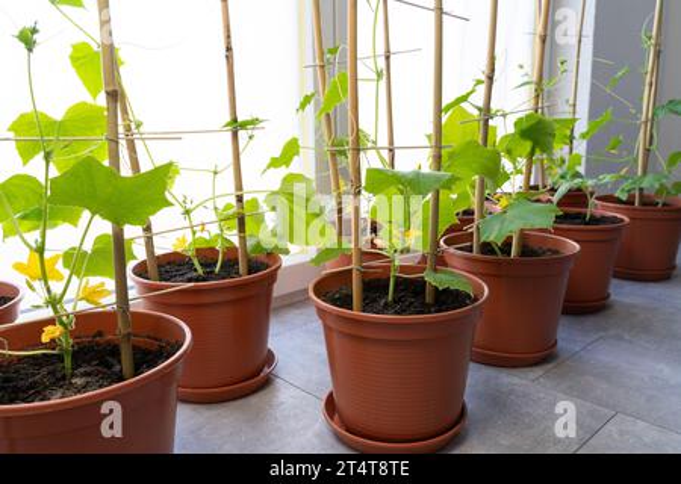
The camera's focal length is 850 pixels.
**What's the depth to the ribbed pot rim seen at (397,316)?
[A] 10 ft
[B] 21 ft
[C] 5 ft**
C

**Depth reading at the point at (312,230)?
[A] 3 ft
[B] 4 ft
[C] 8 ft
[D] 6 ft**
D

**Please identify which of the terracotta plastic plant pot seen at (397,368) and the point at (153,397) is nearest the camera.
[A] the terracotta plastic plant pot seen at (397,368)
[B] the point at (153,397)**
B

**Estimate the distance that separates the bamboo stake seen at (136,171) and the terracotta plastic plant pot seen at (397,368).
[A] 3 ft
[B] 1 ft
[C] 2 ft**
C

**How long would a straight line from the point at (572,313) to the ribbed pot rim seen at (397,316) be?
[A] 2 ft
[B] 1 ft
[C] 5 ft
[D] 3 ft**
D

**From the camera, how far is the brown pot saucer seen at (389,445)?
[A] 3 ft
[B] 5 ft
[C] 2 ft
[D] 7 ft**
B

